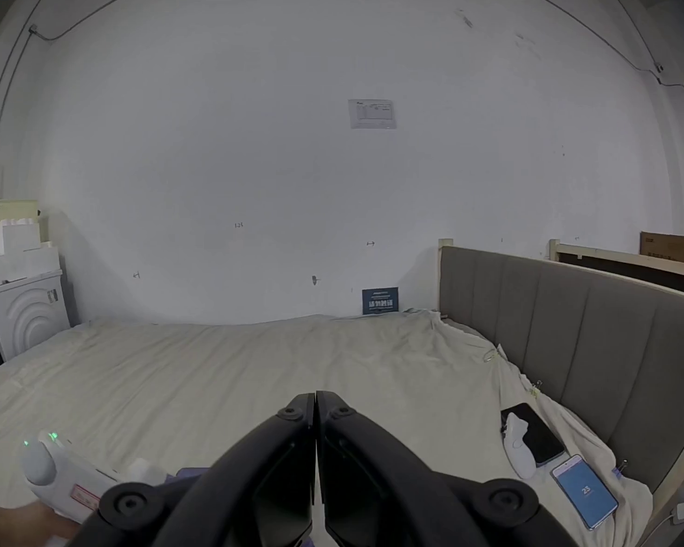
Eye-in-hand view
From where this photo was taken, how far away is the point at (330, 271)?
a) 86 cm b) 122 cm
b)
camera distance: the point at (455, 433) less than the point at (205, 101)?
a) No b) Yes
b)
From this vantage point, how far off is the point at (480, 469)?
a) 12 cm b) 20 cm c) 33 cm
c)
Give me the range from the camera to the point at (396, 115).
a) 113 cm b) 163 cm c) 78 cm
a)
